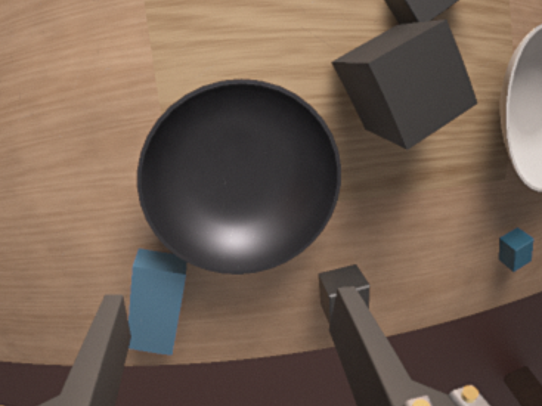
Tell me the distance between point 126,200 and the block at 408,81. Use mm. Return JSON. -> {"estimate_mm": 226}
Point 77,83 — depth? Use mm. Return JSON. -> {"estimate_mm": 233}
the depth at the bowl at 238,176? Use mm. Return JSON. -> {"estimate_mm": 279}
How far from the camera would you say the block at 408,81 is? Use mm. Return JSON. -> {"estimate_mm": 207}
